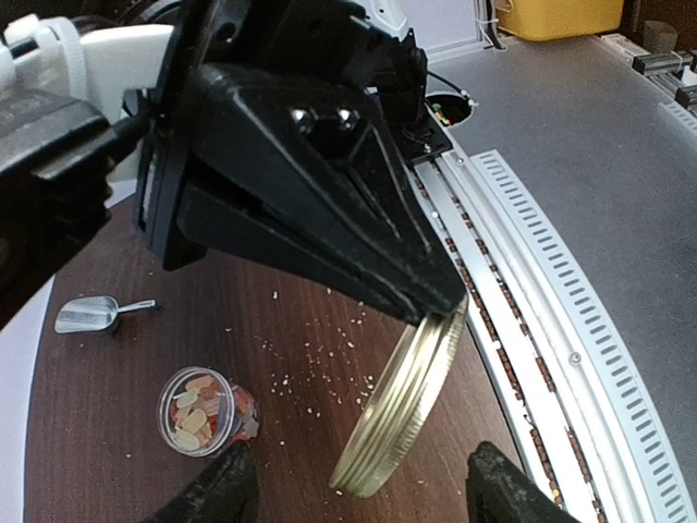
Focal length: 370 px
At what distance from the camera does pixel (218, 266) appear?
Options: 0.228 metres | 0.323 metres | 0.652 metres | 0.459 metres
0.459 metres
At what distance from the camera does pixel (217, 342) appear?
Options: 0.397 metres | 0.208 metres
0.397 metres
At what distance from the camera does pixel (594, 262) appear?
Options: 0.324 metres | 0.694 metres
0.324 metres
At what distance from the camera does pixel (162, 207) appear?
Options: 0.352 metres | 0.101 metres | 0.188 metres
0.101 metres
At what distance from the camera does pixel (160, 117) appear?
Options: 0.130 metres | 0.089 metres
0.089 metres
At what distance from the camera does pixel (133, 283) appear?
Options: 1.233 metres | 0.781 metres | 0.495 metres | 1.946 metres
0.495 metres
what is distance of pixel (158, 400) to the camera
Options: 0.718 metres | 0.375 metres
0.375 metres
